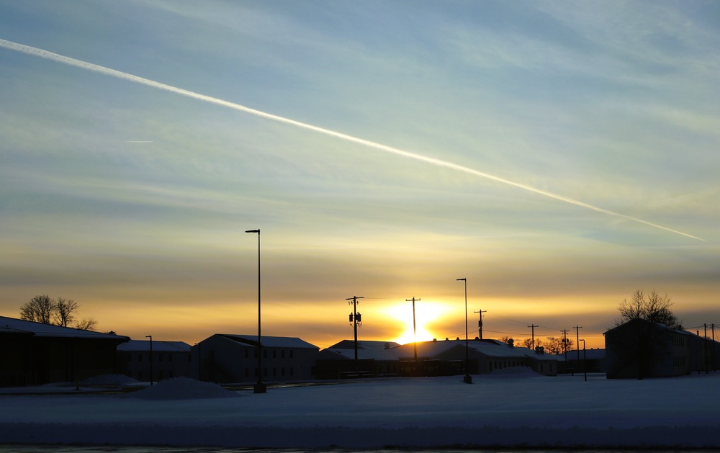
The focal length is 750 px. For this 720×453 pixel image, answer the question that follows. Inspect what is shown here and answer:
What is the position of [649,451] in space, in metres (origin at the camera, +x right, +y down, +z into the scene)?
(7.77, 6.02, 20.23)

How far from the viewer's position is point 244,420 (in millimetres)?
27812

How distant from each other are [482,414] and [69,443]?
1438 centimetres

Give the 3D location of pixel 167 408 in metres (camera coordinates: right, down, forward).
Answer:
(-9.58, 9.06, 37.53)

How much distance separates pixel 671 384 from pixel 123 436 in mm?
62600

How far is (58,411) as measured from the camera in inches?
1401

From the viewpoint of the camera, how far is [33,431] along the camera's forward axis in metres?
26.1

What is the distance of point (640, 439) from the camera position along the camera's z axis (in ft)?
70.4

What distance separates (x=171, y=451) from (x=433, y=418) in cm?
943

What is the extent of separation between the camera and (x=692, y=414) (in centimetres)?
2616

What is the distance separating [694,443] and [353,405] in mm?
19692

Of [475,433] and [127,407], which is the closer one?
[475,433]

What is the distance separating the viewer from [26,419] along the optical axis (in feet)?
98.9

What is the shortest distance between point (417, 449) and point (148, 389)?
31.4 meters

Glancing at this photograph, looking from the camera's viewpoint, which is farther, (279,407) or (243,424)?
(279,407)

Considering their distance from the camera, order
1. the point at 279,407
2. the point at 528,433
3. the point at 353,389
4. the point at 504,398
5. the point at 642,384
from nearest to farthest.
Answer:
the point at 528,433
the point at 279,407
the point at 504,398
the point at 353,389
the point at 642,384

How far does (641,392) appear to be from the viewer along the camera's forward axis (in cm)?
5134

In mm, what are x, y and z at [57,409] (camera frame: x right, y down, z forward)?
(-15048, 9090, 37500)

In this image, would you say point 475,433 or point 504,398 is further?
point 504,398

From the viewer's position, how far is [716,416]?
2506 cm

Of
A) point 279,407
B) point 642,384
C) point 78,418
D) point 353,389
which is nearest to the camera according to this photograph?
point 78,418

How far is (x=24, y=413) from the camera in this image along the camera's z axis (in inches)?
1334

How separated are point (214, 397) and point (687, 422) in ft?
106
